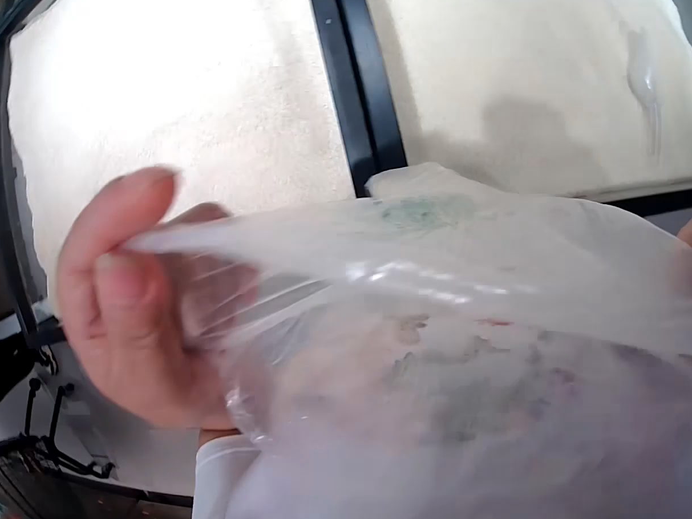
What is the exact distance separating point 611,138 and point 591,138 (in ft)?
0.154

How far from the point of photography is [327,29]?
1.145 ft

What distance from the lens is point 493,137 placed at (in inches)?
18.91

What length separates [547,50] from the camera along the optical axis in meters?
0.453

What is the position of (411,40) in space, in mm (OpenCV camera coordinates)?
(96, -347, 471)

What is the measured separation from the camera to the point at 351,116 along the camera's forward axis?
1.218 feet

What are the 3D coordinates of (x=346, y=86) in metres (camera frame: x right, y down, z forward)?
(-0.003, -0.196, 0.363)

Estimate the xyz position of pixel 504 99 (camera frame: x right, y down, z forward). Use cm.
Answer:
(24.0, -25.5, 46.9)

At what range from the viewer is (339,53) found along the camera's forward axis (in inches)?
13.95

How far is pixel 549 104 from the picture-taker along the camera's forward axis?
46.0cm

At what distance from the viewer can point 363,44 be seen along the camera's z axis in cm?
35.0

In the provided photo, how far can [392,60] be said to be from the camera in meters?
0.485

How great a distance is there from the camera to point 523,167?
485 mm

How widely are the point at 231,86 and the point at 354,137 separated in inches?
10.16
